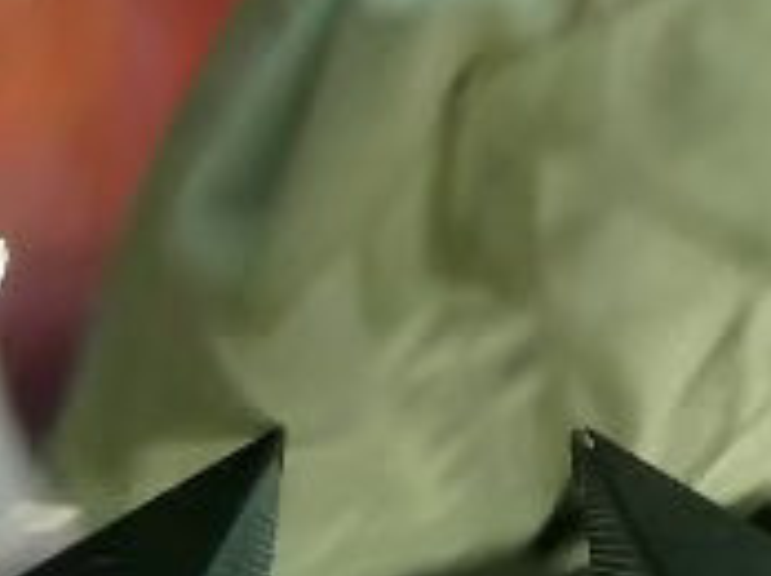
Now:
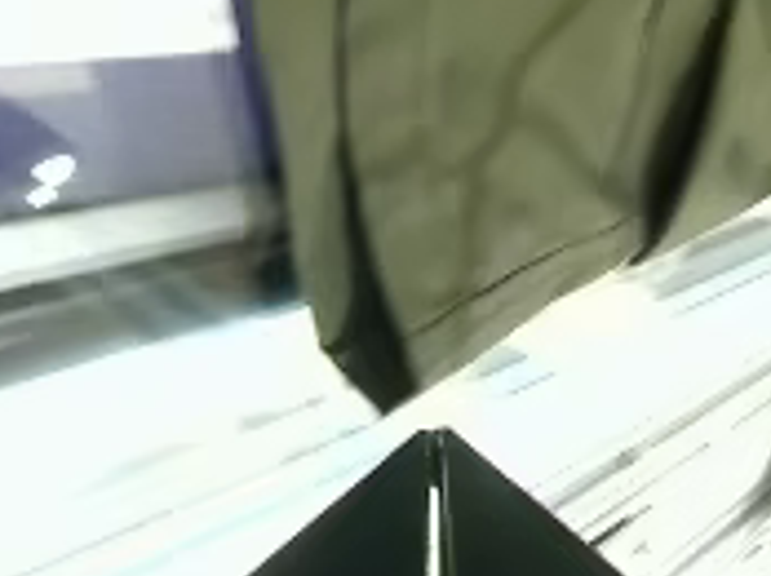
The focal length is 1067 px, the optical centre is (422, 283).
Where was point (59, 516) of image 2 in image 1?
out of view
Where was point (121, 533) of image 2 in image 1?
out of view
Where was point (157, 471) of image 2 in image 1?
out of view
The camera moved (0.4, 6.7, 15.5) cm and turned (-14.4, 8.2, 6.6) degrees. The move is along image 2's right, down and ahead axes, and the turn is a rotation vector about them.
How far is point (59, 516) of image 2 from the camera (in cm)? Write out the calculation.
Match in image 1: out of view, so can't triangulate
Depth ≈ 20.9 cm
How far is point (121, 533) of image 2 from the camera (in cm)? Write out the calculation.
Match in image 1: out of view, so can't triangulate
Depth ≈ 22.4 cm
